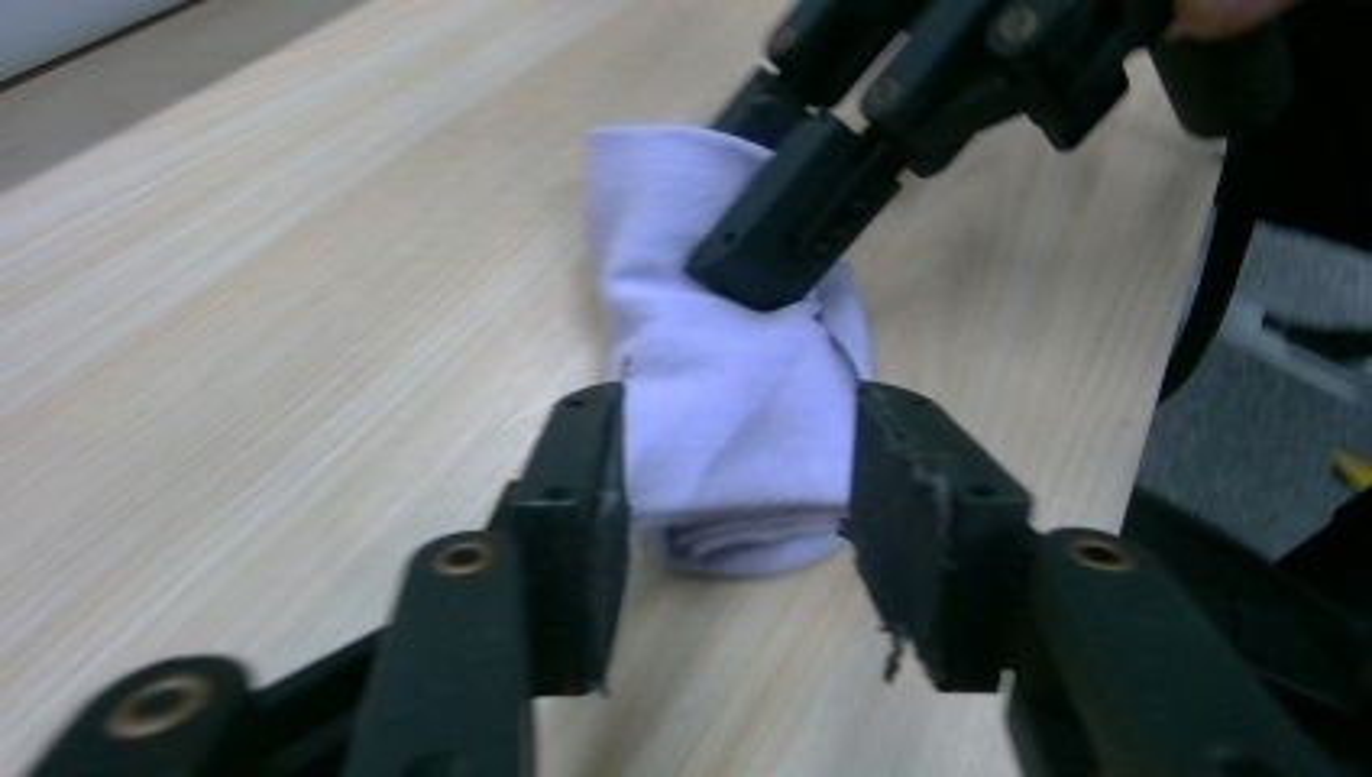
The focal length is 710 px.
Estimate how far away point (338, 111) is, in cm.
18.3
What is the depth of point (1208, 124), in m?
0.16
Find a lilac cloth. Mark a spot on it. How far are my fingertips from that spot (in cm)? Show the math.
Where the fingertips would meet: at (746, 435), depth ~ 11.4 cm
Lilac cloth: at (739, 377), depth ~ 12.8 cm
Forward = object depth - fingertip depth = 12.8 - 11.4 = 1.4 cm
Right of the fingertips ~ 0.0 cm
Down from the fingertips ~ -1.0 cm
Total distance = sqrt(forward**2 + right**2 + down**2) = sqrt(1.4**2 + 0.0**2 + (-1.0)**2) = 1.7 cm
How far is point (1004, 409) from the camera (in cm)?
16.5
